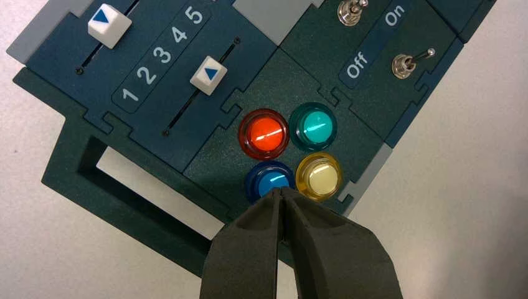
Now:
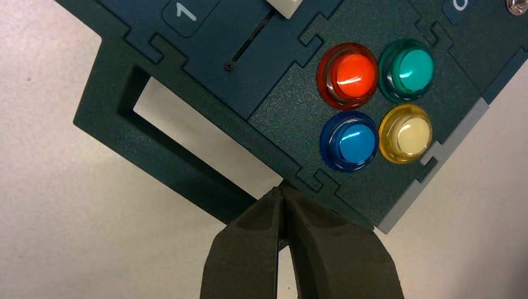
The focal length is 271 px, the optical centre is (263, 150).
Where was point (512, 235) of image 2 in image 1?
[475, 236]
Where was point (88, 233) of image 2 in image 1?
[73, 278]
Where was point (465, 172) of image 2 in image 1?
[415, 183]
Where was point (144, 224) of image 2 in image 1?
[123, 264]
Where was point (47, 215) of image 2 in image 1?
[35, 266]
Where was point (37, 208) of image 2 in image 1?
[26, 261]
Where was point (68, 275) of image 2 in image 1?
out of view
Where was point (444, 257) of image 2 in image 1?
[412, 265]
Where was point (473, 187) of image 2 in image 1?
[426, 196]
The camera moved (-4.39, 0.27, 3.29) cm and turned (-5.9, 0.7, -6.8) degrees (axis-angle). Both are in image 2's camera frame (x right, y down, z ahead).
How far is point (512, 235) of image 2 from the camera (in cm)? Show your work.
In image 1: (475, 236)
Lens distortion: small
Corrected for the turn = (475, 236) rotated by (5.9, -0.7, 6.8) degrees = (454, 229)
Parallax in x = 454 − 512 = -58 px
Pixels from centre = 454 − 263 = 191 px
Depth = (focal length × move right − pixels from centre × move ahead) ÷ parallax = (271 × (-4.39) − 191 × 3.29) ÷ (-58) = (-1189.69 − 628.39) ÷ (-58) = -1818.08 ÷ (-58) = 31.3 cm
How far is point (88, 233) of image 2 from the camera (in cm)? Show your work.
In image 1: (73, 278)
Lens distortion: small
Corrected for the turn = (73, 278) rotated by (5.9, -0.7, 6.8) degrees = (63, 224)
Parallax in x = 63 − 88 = -25 px
Pixels from centre = 63 − 263 = -200 px
Depth = (focal length × move right − pixels from centre × move ahead) ÷ parallax = (271 × (-4.39) − (-200) × 3.29) ÷ (-25) = (-1189.69 − (-658)) ÷ (-25) = -531.69 ÷ (-25) = 21.3 cm
